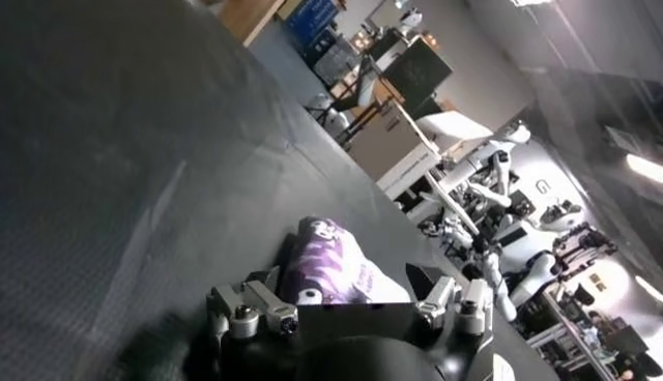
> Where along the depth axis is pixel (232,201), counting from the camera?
approximately 25.2 cm
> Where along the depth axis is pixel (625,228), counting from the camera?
approximately 642.7 cm
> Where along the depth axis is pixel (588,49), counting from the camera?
approximately 519.4 cm
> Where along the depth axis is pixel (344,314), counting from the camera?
approximately 16.8 cm
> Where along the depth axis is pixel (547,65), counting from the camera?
approximately 610.4 cm
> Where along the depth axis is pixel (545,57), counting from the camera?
approximately 605.2 cm
